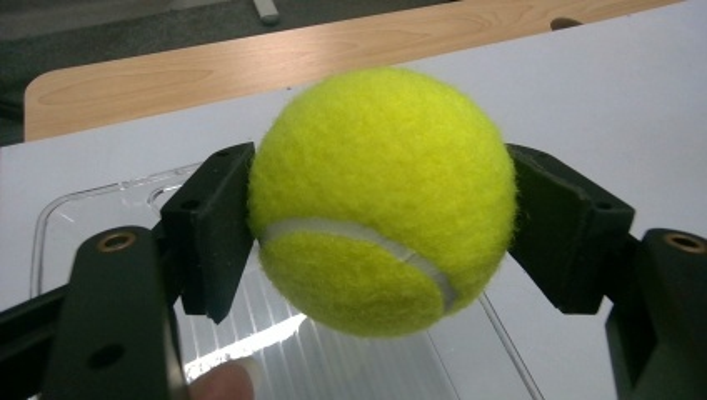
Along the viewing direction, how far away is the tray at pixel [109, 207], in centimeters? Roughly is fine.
17 cm

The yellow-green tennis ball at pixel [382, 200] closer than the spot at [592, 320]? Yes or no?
Yes

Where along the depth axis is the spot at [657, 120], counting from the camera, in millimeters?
324 mm

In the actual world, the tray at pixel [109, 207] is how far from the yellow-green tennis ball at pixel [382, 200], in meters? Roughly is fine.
0.16 m

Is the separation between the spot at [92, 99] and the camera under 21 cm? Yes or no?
No

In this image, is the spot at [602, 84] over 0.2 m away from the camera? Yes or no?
Yes

